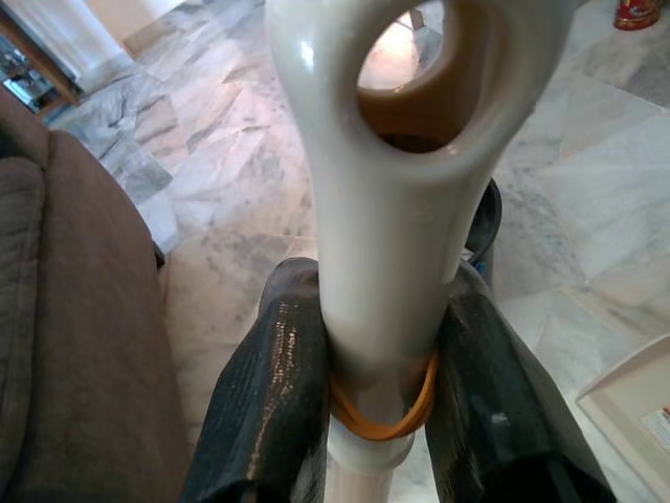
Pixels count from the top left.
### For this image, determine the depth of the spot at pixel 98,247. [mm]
857 millimetres

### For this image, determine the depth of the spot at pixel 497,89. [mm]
70 millimetres

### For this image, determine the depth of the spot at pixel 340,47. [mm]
67 millimetres

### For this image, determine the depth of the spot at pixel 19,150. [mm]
862 millimetres

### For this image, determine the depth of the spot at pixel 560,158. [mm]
981 millimetres

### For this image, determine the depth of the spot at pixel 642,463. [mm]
618 millimetres

